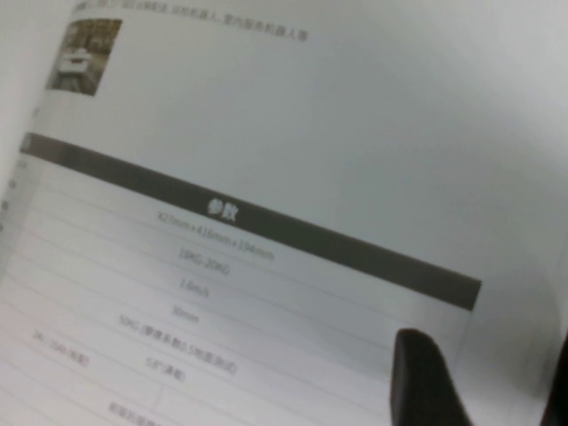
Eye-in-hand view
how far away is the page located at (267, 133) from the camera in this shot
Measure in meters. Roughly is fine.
0.16 meters

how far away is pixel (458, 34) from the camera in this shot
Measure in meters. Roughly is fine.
0.15 meters

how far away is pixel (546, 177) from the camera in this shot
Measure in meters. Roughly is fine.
0.14 meters

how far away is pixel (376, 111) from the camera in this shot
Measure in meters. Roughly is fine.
0.15 meters

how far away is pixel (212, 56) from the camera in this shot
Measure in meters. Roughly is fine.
0.17 meters

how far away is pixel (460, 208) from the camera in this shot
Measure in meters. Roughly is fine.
0.14 meters

